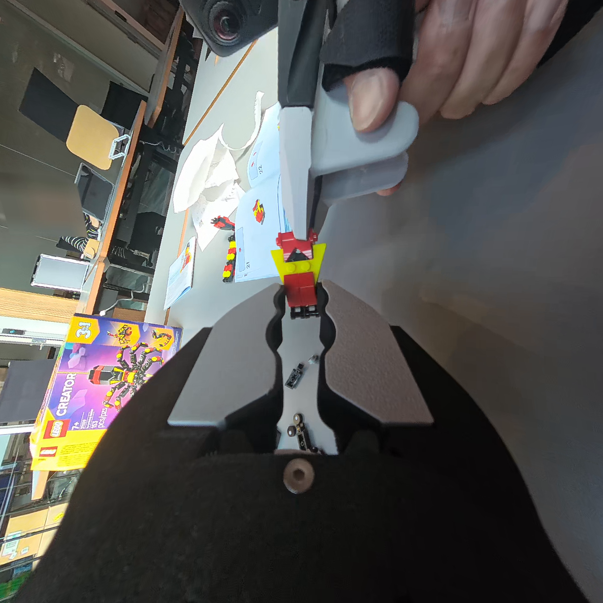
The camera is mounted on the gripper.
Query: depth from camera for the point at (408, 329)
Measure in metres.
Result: It's roughly 0.159 m from the lens.
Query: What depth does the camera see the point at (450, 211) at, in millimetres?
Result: The depth is 157 mm.
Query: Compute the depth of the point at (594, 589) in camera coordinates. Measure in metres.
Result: The depth is 0.090 m.
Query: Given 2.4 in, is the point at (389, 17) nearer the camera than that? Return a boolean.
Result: false
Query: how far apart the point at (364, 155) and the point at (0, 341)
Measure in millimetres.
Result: The distance is about 4182 mm.
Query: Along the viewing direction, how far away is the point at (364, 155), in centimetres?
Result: Its depth is about 11.0 cm.
